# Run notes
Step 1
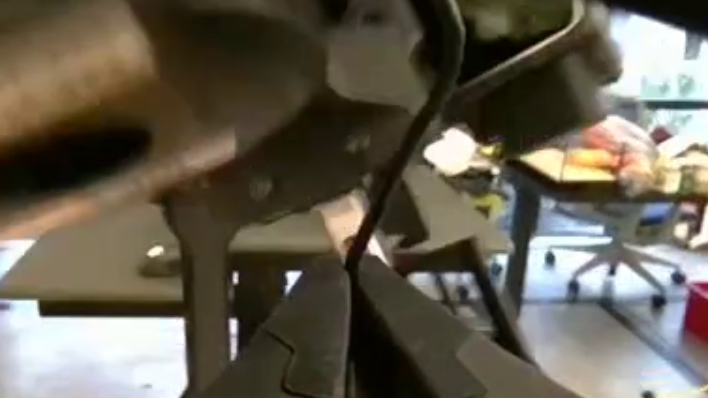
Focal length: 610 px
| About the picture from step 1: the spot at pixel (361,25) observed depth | 12 centimetres |
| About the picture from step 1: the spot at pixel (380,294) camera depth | 9 centimetres |
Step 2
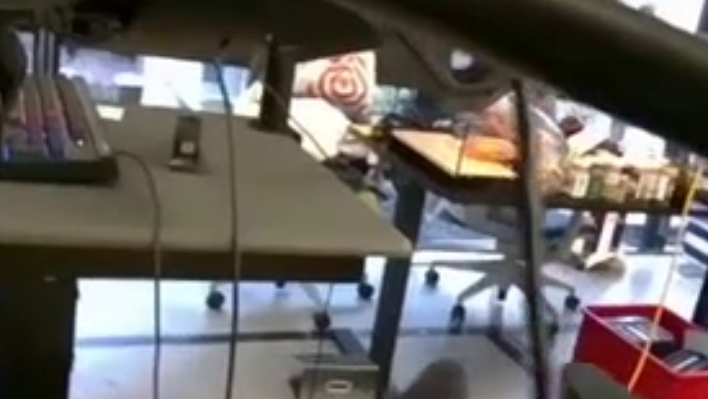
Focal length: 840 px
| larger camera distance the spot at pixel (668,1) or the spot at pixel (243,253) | the spot at pixel (668,1) |
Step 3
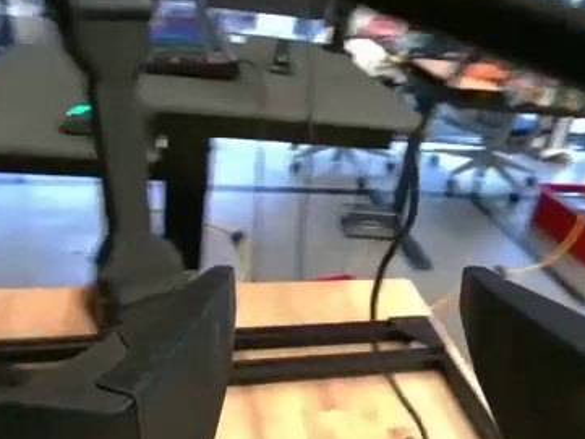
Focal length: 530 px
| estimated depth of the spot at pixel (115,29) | 44 centimetres |
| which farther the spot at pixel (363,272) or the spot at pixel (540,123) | the spot at pixel (540,123) |
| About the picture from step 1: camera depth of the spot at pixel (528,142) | 17 centimetres |
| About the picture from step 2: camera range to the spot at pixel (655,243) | 415 centimetres |
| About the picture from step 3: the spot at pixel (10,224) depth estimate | 216 centimetres |
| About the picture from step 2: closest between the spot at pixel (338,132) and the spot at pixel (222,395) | the spot at pixel (222,395) |
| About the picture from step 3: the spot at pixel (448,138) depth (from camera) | 339 centimetres |
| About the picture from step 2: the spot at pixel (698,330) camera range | 300 centimetres |
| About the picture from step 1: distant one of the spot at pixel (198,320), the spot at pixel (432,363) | the spot at pixel (198,320) |
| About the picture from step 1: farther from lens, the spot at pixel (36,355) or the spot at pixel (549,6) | the spot at pixel (36,355) |
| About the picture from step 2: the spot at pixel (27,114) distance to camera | 104 centimetres |
